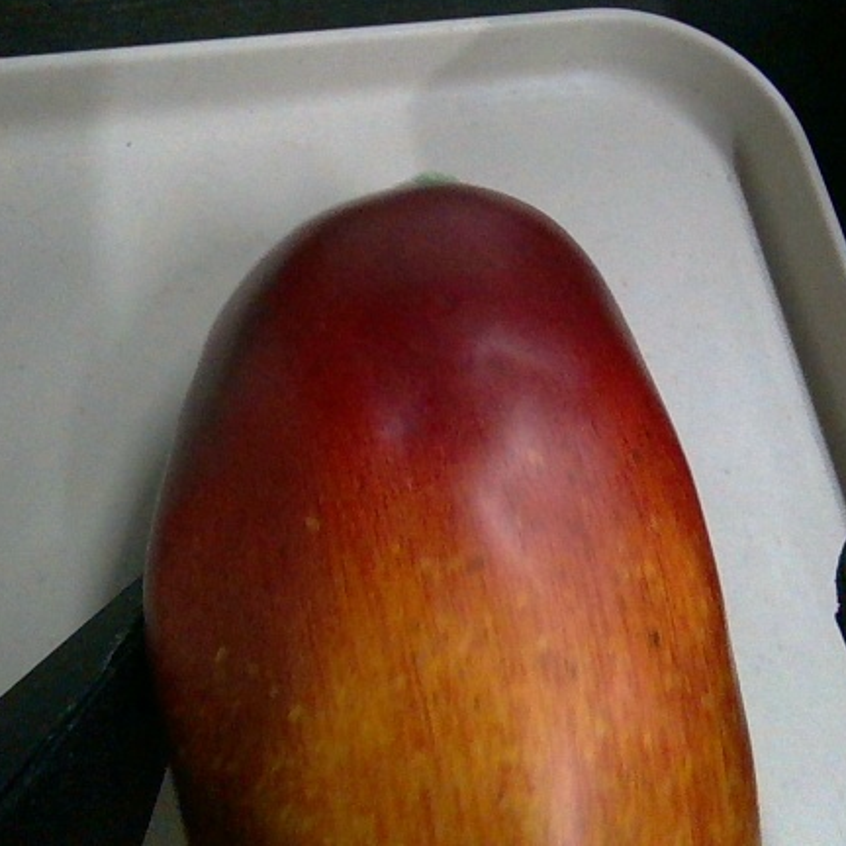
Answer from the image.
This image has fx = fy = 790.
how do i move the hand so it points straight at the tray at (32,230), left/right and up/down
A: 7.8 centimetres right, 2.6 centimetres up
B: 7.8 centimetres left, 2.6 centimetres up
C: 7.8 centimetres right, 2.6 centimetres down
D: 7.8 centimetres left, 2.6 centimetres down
B

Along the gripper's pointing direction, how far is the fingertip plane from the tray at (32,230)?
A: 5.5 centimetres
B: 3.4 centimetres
A

